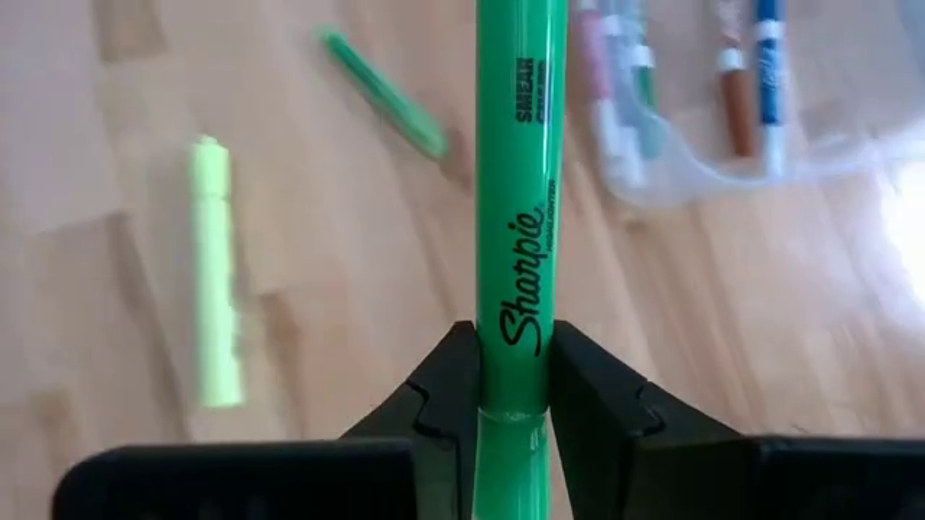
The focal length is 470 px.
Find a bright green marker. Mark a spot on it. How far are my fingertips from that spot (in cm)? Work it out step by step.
Where the fingertips would meet: at (517, 339), depth ≈ 10.9 cm
Bright green marker: at (217, 318), depth ≈ 20.0 cm
Forward = object depth - fingertip depth = 20.0 - 10.9 = 9.1 cm
Right of the fingertips ≈ -12.0 cm
Down from the fingertips ≈ 0.7 cm
Distance = sqrt(forward^2 + right^2 + down^2) = sqrt(9.1^2 + (-12.0)^2 + 0.7^2) = 15.1 cm
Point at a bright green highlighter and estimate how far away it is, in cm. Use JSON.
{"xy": [522, 23], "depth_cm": 8.1}
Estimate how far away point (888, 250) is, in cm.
26.7
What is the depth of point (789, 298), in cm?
25.6
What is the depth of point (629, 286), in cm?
24.3
